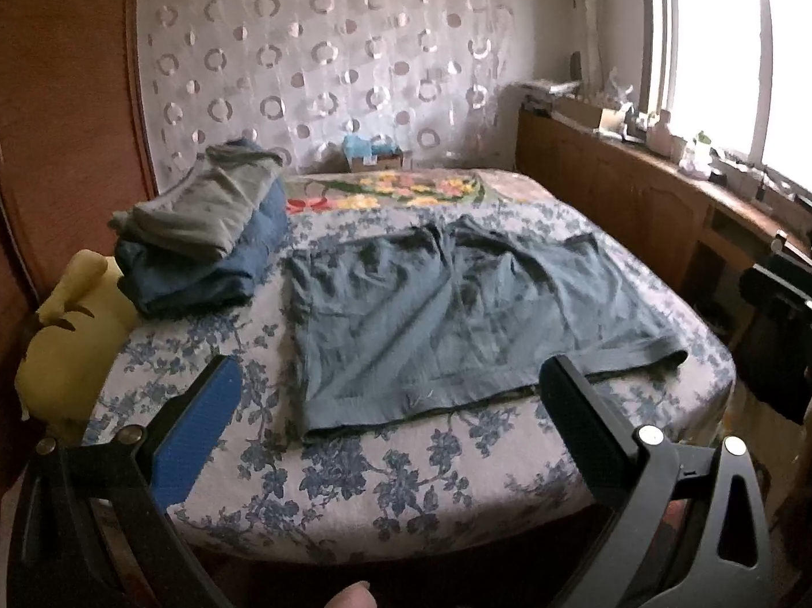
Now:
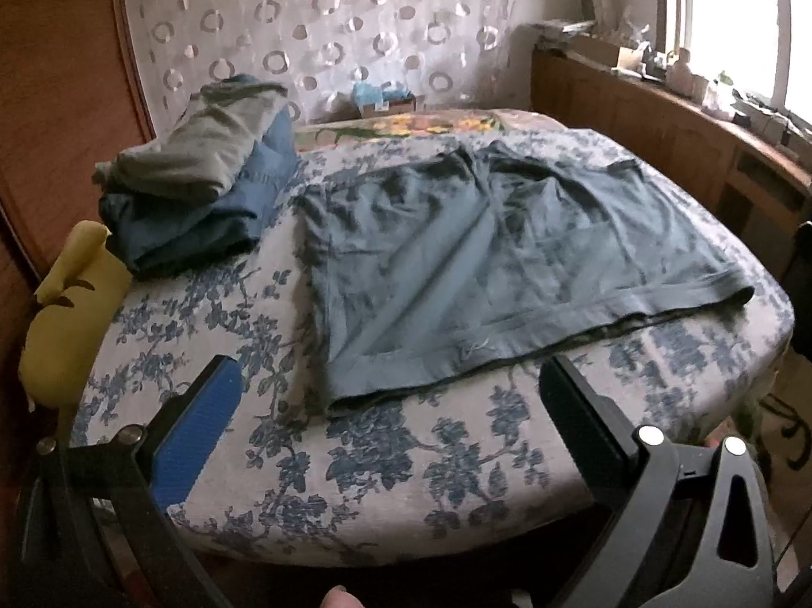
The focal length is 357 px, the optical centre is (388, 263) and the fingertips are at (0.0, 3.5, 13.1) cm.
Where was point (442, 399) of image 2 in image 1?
[392, 436]
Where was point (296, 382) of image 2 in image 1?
[279, 415]
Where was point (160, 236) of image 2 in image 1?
[170, 285]
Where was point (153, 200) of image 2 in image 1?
[164, 253]
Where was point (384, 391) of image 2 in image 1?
[348, 426]
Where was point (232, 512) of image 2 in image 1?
[224, 511]
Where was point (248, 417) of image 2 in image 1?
[240, 440]
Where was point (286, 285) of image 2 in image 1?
[274, 337]
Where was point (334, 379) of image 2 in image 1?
[309, 415]
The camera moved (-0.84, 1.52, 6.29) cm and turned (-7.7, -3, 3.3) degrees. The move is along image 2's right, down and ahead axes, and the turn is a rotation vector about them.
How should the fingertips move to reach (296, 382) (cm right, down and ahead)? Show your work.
In image 1: (279, 415)
Lens distortion: too large to triangulate
Depth ≈ 20.8 cm
Right of the camera ≈ -5.7 cm
Down from the camera ≈ 7.4 cm
From the fingertips = (right, down, depth) − fingertips = (-5.7, 7.4, 20.8) − (0.0, 3.5, 13.1) = (-5.7, 3.9, 7.7) cm
Between the fingers? no
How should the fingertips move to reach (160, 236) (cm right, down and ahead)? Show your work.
In image 1: (170, 285)
Lens distortion: large, but it has little effect on this depth
Corrected for the turn = (170, 285) rotated by (7.7, 3, -3.3) degrees = (195, 249)
Shift in x = 195 − 160 = 35 px
Pixels from centre = 195 − 388 = -193 px
Depth = (focal length × move right − pixels from centre × move ahead) / shift = (357 × (-0.84) − (-193) × 6.29) / 35 = (-299.88 − (-1213.97)) / 35 = 914.09 / 35 = 26.1 cm
Right of the camera ≈ -19.6 cm
Down from the camera ≈ -2.3 cm
From the fingertips = (right, down, depth) − fingertips = (-19.6, -2.3, 26.1) − (0.0, 3.5, 13.1) = (-19.6, -5.8, 13.0) cm
Between the fingers? no
